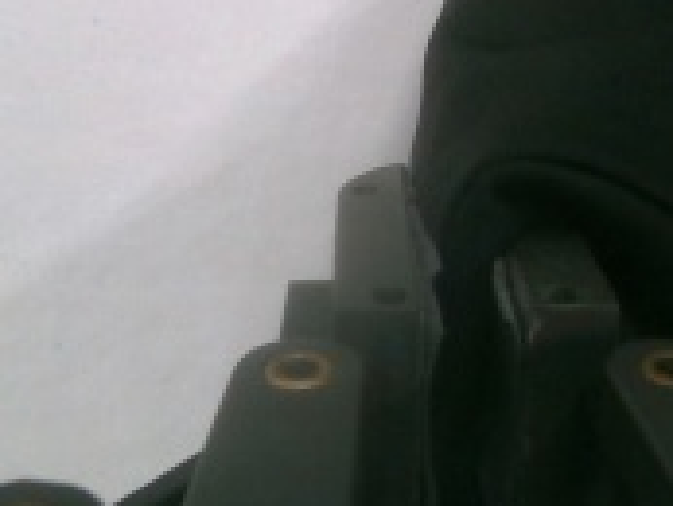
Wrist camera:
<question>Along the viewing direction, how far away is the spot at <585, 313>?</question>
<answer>Judging by eye, the spot at <585, 313> is 3.1 inches from the camera.</answer>
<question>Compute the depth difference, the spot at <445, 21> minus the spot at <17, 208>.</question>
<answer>The depth of the spot at <445, 21> exceeds that of the spot at <17, 208> by 1.1 inches.</answer>
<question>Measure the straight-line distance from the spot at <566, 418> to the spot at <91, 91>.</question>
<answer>The real-world distance between the spot at <566, 418> and the spot at <91, 91> is approximately 3.6 inches.</answer>
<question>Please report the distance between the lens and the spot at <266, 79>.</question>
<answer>Along the camera's viewing axis, the spot at <266, 79> is 5.6 inches out.</answer>
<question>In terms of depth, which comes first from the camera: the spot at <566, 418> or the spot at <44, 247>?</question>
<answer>From the camera's viewpoint, the closer of the spot at <566, 418> and the spot at <44, 247> is the spot at <566, 418>.</answer>
